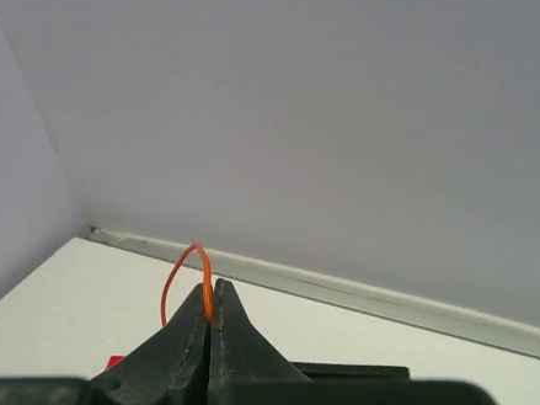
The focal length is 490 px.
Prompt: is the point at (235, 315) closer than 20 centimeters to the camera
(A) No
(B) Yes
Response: (B)

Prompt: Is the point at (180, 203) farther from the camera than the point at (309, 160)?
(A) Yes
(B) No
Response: (A)

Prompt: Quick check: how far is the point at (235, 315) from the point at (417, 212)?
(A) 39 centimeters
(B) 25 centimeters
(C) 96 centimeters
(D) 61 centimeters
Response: (A)

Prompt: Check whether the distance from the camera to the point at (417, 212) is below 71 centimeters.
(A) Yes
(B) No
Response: (A)

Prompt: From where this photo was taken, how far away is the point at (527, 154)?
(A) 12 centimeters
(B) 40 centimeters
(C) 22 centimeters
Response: (B)

